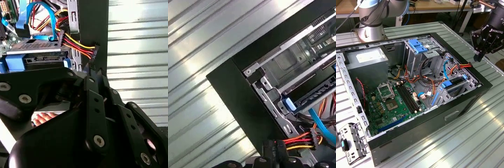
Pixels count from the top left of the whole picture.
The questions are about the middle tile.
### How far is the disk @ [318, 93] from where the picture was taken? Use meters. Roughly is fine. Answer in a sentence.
The estimated depth of the disk @ [318, 93] from the camera is 0.23 meters.

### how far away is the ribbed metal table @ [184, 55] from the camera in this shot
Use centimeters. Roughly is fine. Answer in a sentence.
The ribbed metal table @ [184, 55] is at a depth of 39 centimeters.

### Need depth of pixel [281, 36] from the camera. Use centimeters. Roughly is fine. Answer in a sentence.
Looking through the camera, pixel [281, 36] is about 20 centimeters away.

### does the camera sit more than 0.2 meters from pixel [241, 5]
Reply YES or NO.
YES

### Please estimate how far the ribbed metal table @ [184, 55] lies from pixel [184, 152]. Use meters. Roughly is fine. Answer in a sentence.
The direct distance between the ribbed metal table @ [184, 55] and pixel [184, 152] works out to 0.20 meters.

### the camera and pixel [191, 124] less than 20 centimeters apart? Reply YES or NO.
NO

